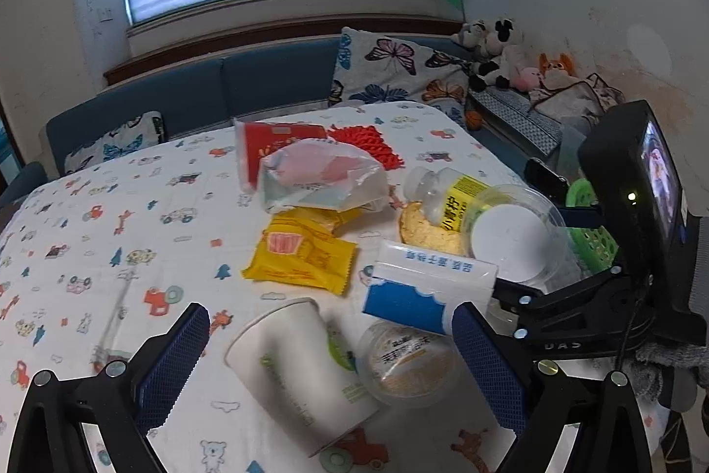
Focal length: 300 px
Q1. What would you say the width of the yellow wrapper at (298, 251) is? Roughly is fine. Tell me briefly.
A1. About 8 centimeters.

Q2. What's the z-distance of the white cartoon-print cloth at (108, 251) from the camera? Roughly is fine. Tell me briefly.
A2. 31 centimeters.

Q3. What is the depth value of the yellow wrapper at (298, 251)? Roughly is fine. Tell me briefly.
A3. Maybe 26 centimeters.

